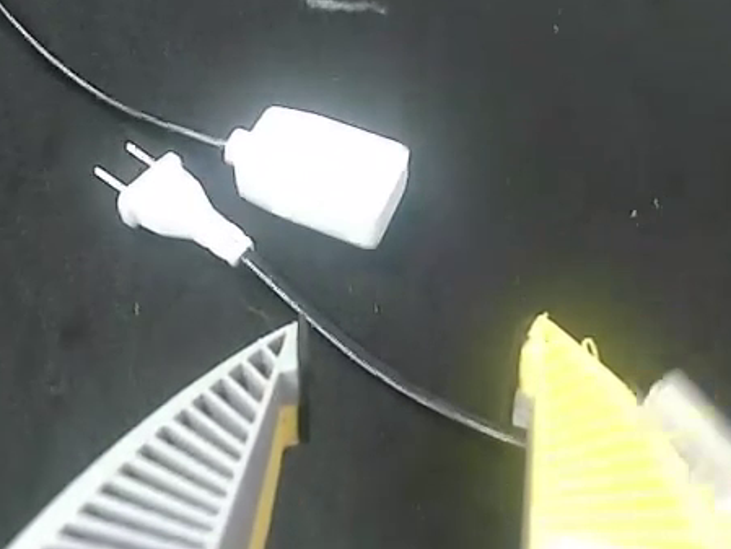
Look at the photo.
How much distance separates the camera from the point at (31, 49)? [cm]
about 26cm
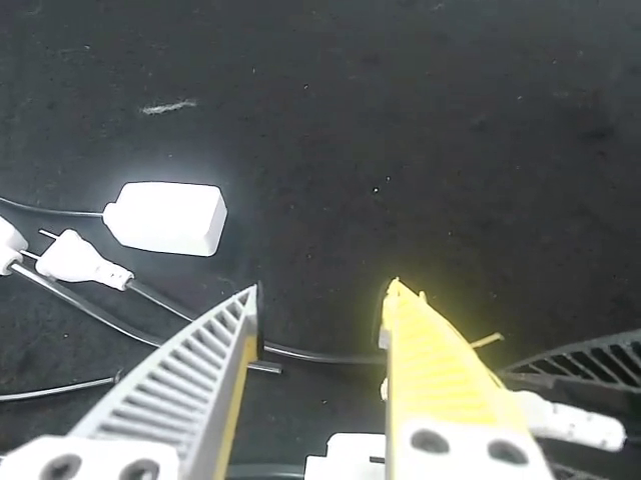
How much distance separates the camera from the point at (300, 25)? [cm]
about 32cm
